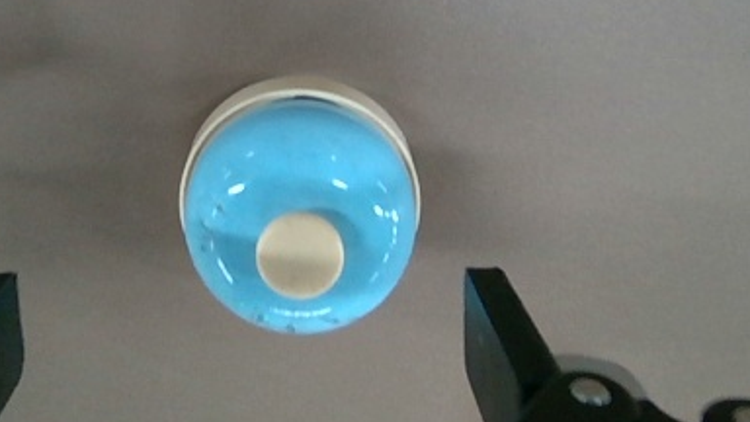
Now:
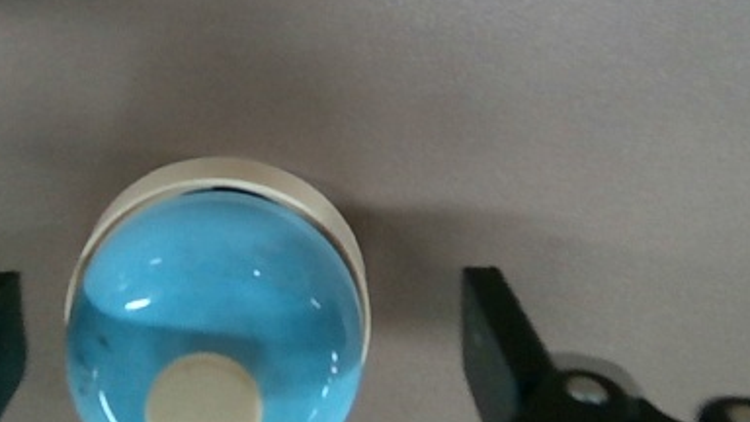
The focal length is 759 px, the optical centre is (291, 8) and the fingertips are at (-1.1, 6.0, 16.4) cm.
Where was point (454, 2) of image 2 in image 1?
out of view
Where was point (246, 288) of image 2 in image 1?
[327, 168]
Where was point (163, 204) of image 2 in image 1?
[256, 109]
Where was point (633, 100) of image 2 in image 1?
[630, 24]
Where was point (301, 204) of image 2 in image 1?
[364, 108]
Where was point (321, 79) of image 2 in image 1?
[377, 11]
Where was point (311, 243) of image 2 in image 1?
[374, 137]
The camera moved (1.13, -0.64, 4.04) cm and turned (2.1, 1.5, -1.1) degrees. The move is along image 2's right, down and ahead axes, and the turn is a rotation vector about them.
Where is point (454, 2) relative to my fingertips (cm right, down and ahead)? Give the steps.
Match in image 1: out of view, so can't triangulate
Estimated depth ≈ 16.0 cm
Right of the camera = (x − centre x) × depth ÷ focal length = (454 − 291) × 16.0 ÷ 759 = 3.4 cm
Down from the camera = (y − centre y) × depth ÷ focal length = (2 − 8) × 16.0 ÷ 759 = -0.1 cm
Offset = (right, down, depth) − fingertips = (3.4, -0.1, 16.0) − (-1.1, 6.0, 16.4) = (4.5, -6.1, -0.4) cm
Would the fingertips close on that exact spot? no
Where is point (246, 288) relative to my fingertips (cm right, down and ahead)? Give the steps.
Match in image 1: (327, 168)
Lens distortion: small
Corrected for the turn = (327, 168) rotated by (-2.1, -1.5, 1.1) degrees = (304, 198)
Disparity in y = 198 − 288 = -90 px
Pixels from centre = 198 − 8 = 190 px
Depth = (focal length × move down − pixels from centre × move ahead) ÷ disparity = (759 × (-0.64) − 190 × 4.04) ÷ (-90) = (-485.76 − 767.6) ÷ (-90) = -1253.36 ÷ (-90) = 13.9 cm
Right of the camera = (x − centre x) × depth ÷ focal length = (246 − 291) × 13.9 ÷ 759 = -0.8 cm
Down from the camera = (y − centre y) × depth ÷ focal length = (288 − 8) × 13.9 ÷ 759 = 5.1 cm
Offset = (right, down, depth) − fingertips = (-0.8, 5.1, 13.9) − (-1.1, 6.0, 16.4) = (0.3, -0.9, -2.5) cm
Would the fingertips close on that exact spot? maybe
